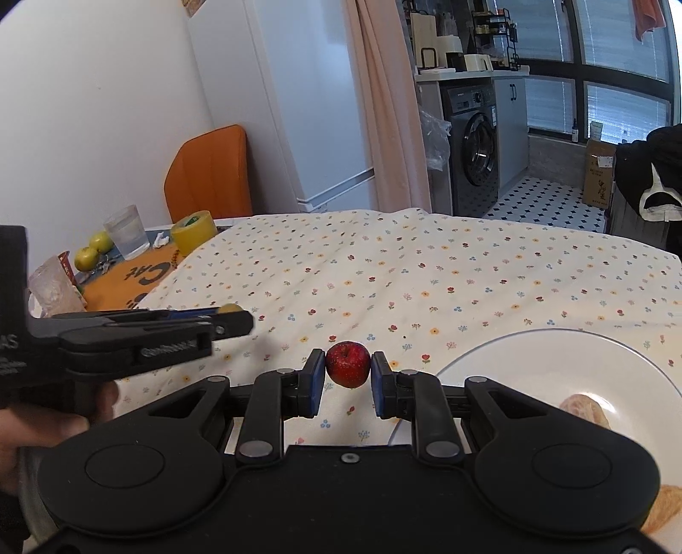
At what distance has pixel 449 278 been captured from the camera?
0.311 m

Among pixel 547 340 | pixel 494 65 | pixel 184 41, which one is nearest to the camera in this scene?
pixel 547 340

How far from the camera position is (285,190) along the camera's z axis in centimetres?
100.5

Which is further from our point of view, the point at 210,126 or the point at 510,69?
the point at 510,69

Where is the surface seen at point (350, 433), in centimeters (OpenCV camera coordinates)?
(0.0, 10.3, 19.9)

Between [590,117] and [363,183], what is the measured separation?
205.7cm

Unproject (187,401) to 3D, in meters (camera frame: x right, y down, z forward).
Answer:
(-0.047, 0.034, 0.078)

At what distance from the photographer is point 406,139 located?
3.612 ft

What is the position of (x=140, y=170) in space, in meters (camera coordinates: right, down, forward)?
(-0.837, -0.446, 1.010)

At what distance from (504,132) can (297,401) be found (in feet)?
7.273

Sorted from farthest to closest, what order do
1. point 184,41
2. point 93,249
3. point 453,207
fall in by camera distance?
point 453,207 > point 184,41 > point 93,249

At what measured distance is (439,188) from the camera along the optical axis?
57.92 inches

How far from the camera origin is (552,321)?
235mm

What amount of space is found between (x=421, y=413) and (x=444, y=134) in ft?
4.695

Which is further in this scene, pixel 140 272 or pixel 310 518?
pixel 140 272

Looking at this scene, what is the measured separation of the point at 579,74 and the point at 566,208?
3.591 feet

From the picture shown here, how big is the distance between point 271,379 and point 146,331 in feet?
0.250

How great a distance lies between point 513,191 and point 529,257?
82.09 inches

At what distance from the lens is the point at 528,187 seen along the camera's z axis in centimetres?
207.5

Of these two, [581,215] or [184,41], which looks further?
[581,215]

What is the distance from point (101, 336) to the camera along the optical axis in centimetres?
10.8

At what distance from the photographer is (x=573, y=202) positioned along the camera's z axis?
1.798 meters

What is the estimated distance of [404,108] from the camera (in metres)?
1.036
